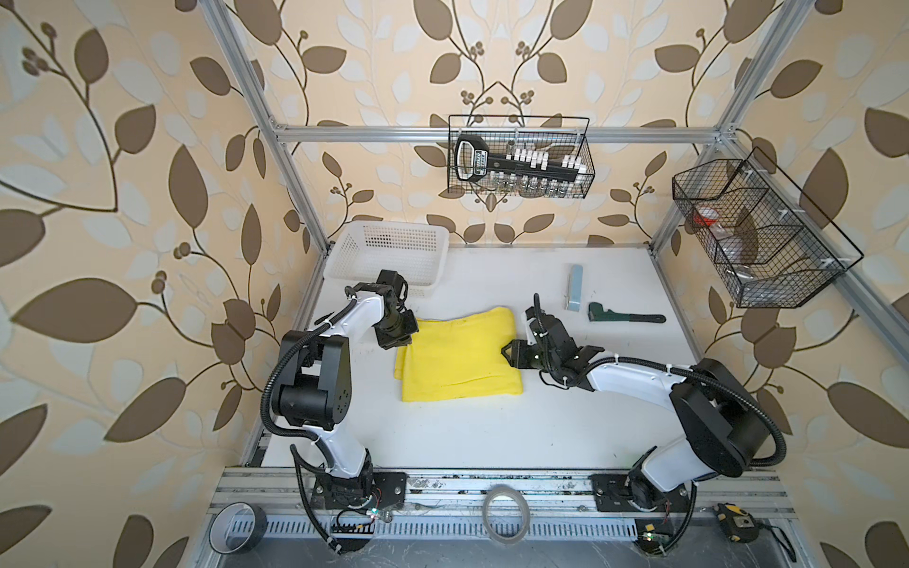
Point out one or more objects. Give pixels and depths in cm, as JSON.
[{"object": "side black wire basket", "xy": [750, 223], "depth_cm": 81.3}, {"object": "red white cup", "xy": [708, 216], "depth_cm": 82.2}, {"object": "green pipe wrench", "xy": [597, 312], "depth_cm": 104.5}]
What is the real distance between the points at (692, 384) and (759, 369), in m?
0.512
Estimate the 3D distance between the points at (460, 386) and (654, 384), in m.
0.484
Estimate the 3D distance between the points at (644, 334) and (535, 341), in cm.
47.5
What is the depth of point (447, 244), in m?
1.098
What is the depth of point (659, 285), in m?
1.130
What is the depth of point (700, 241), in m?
0.817
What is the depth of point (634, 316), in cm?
107.1
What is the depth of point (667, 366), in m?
0.509
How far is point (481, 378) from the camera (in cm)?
89.2
